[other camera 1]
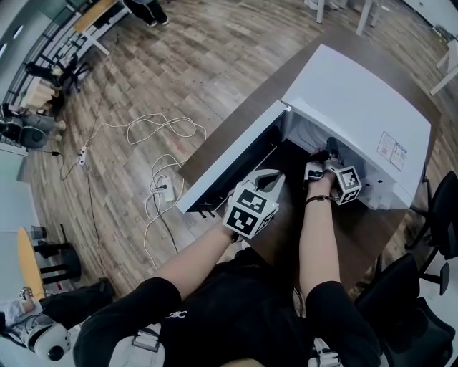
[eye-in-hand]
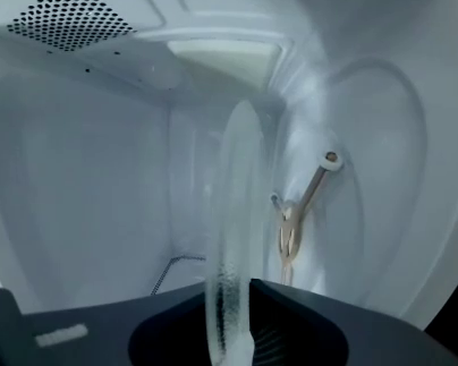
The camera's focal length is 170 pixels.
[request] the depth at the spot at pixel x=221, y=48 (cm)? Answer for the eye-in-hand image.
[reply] ~9.1 centimetres
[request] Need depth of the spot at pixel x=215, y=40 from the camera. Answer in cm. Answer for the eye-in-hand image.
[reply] ~8.4 centimetres
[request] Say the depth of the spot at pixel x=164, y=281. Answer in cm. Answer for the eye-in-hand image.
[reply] ~27.5 centimetres
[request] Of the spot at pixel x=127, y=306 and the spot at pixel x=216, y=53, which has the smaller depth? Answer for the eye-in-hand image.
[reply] the spot at pixel x=127, y=306
